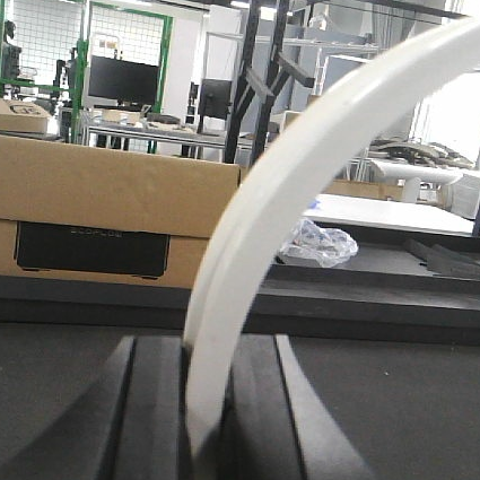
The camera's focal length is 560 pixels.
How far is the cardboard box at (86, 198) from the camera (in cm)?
88.5
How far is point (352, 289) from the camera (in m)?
1.22
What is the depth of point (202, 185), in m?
0.90
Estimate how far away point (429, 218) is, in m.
2.45
